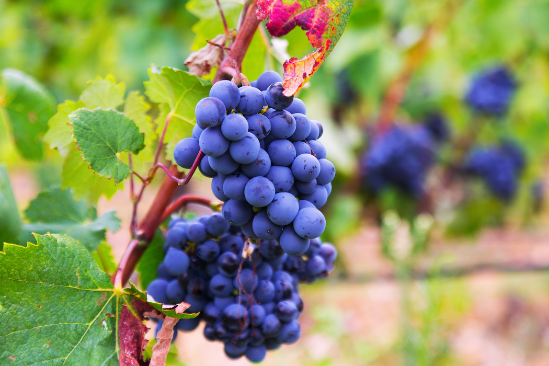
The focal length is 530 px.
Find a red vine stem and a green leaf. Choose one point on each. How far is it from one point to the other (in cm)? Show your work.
Red vine stem: pixel (184, 203), depth ≈ 29.0 cm
Green leaf: pixel (68, 218), depth ≈ 29.6 cm
Offset in the image plane ≈ 6.5 cm
Depth offset = 29.6 − 29.0 = 0.6 cm
Distance = √(offset in the image plane² + depth offset²) = √(6.5² + 0.6²) = 6.5 cm
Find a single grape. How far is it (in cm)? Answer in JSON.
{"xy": [283, 208], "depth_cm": 21.8}
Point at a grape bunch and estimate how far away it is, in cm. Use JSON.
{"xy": [237, 284], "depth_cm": 26.3}
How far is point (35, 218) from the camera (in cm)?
29.1
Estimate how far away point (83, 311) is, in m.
0.236
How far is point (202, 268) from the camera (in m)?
0.282
